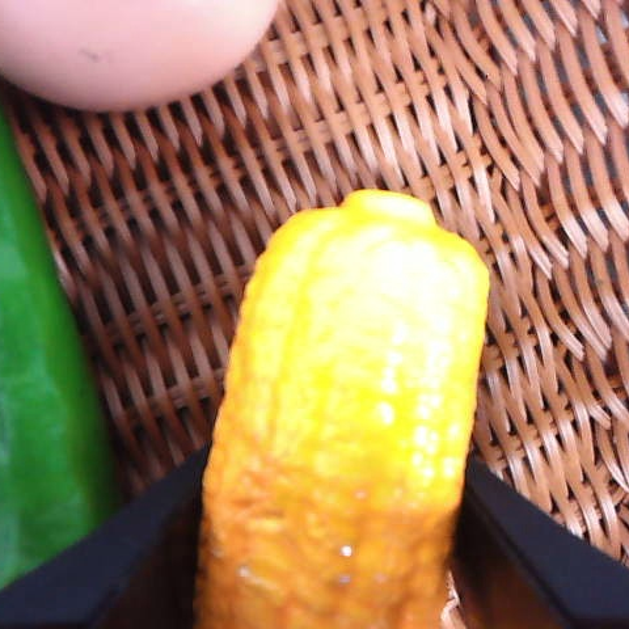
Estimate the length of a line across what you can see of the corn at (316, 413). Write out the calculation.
Real span ~ 3.9 cm
Edges: (224, 399), (469, 437)
Span in the image = sqrt((469 - 224)**2 + (437 - 399)**2) = 248 px
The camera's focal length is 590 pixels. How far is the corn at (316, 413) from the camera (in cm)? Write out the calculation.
Distance from the camera = focal length * real span / span in the image = 590 * 3.9 / 248 = 9.3 cm
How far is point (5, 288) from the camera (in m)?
0.110
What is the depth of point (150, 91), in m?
0.114
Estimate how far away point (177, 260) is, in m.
0.135
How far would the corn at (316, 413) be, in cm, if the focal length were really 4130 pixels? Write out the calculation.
Distance from the camera = focal length * real span / span in the image = 4130 * 3.9 / 248 = 64.9 cm
